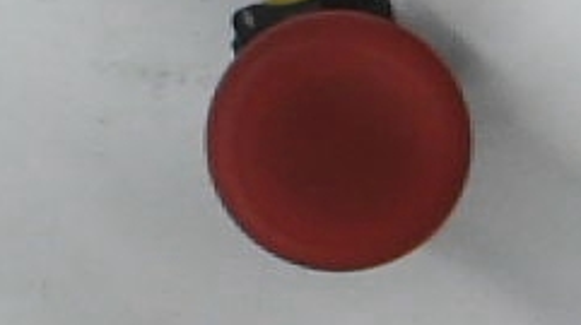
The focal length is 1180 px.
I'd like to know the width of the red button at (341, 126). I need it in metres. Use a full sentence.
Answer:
The span of the red button at (341, 126) from edge to edge is 0.038 m.
